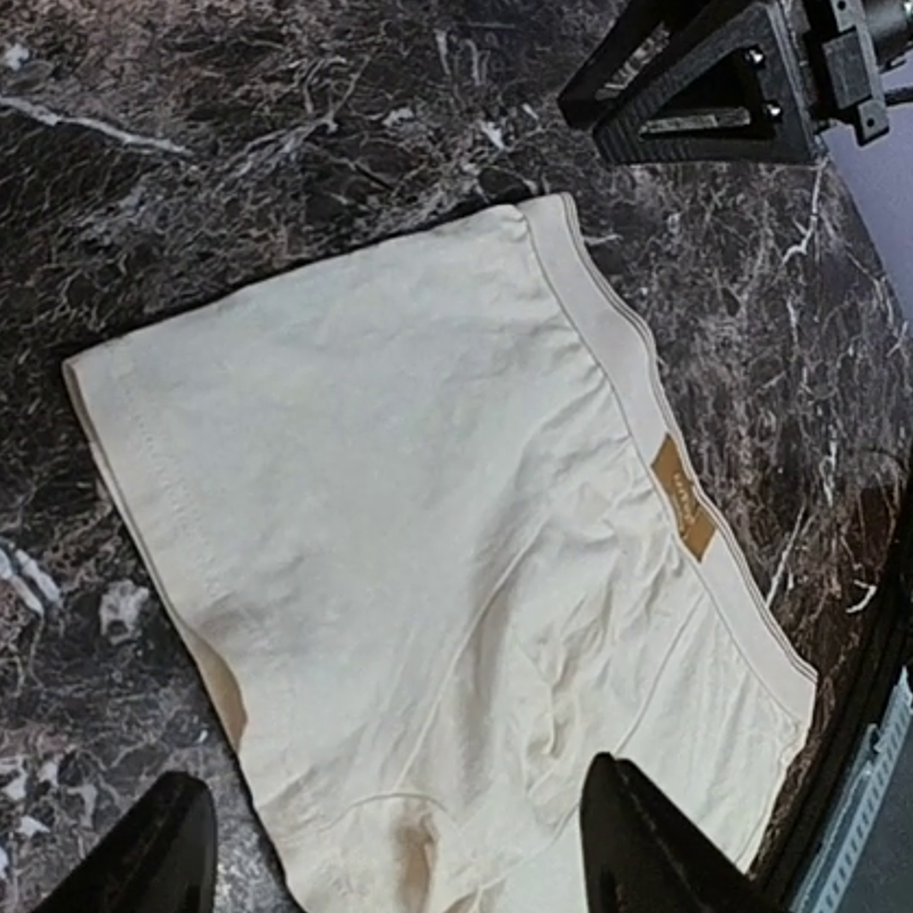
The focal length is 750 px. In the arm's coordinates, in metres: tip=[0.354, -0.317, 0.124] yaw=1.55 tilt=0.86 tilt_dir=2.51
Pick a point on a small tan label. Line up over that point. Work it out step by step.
Small tan label: pixel (694, 524)
Going straight down, the gripper lands at: (168, 702)
Offset right in the picture ~ 0.226 m
Offset up in the picture ~ 0.055 m
Picture right, in the arm's axes = (cos(yaw), sin(yaw)) = (cos(1.55), sin(1.55)) = (0.021, 1.000)
Picture up, in the arm's axes = (-sin(yaw), cos(yaw)) = (-1.000, 0.021)
Move = offset right * picture right + offset up * picture up = 0.226 * (0.021, 1.000) + 0.055 * (-1.000, 0.021) = (-0.050, 0.227) m
Goal = tip + move = (0.354, -0.317) + (-0.050, 0.227) = (0.304, -0.090) m
Length of the move = sqrt((-0.050)**2 + 0.227**2) = 0.232 m
Lined up already (within 0.02 m)? 0.232 >= 0.02, so no
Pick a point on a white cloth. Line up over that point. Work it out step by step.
White cloth: pixel (447, 567)
Going straight down, the gripper lands at: (168, 702)
Offset right in the picture ~ 0.090 m
Offset up in the picture ~ 0.038 m
Picture right, in the arm's axes = (cos(yaw), sin(yaw)) = (cos(1.55), sin(1.55)) = (0.021, 1.000)
Picture up, in the arm's axes = (-sin(yaw), cos(yaw)) = (-1.000, 0.021)
Move = offset right * picture right + offset up * picture up = 0.090 * (0.021, 1.000) + 0.038 * (-1.000, 0.021) = (-0.036, 0.091) m
Goal = tip + move = (0.354, -0.317) + (-0.036, 0.091) = (0.318, -0.226) m
Length of the move = sqrt((-0.036)**2 + 0.091**2) = 0.098 m
Lined up already (within 0.02 m)? 0.098 >= 0.02, so no
